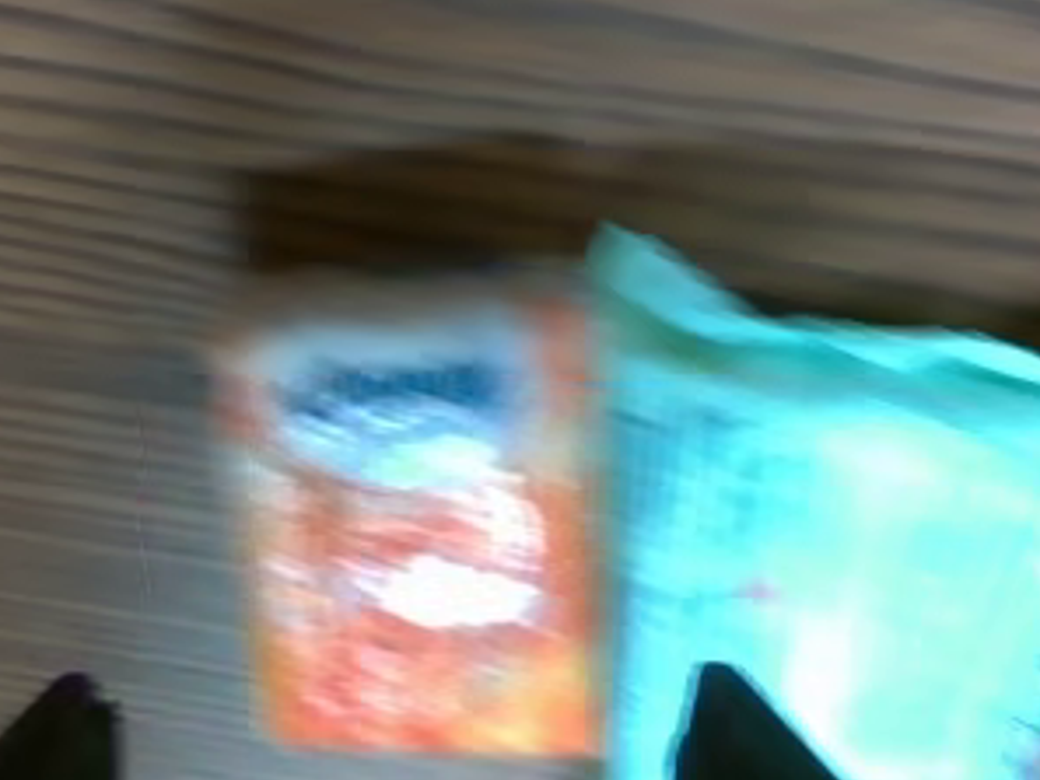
Is the red packet small enough across to fit a 20 millimetres opening? Reply YES or NO.
NO
distance from camera to the red packet (mm)? Use a full sentence.
The picture puts the red packet at a depth of 151 millimetres.
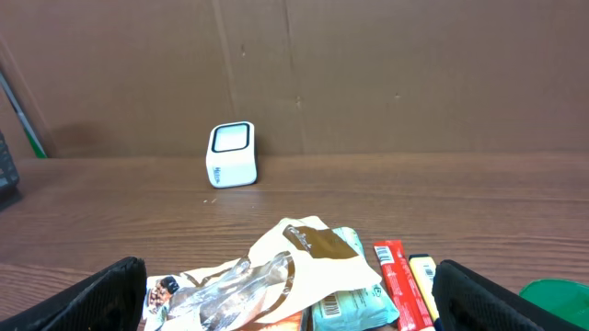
Is the white barcode scanner small enough across to fit a 60 millimetres opening? Reply YES or NO.
NO
distance from camera to the white barcode scanner (mm)? Use a full sentence.
The picture puts the white barcode scanner at a depth of 546 millimetres.
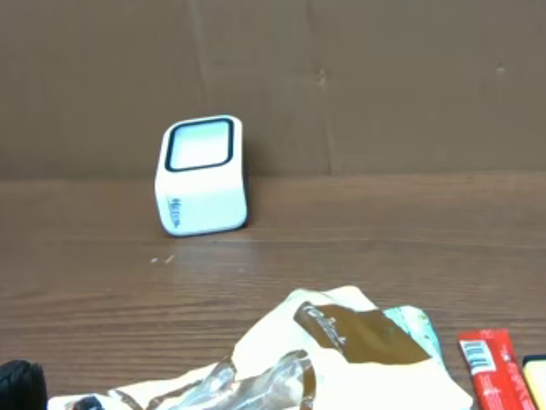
distance from camera to the red stick pack (mm)? Use a full sentence.
The picture puts the red stick pack at a depth of 319 millimetres.
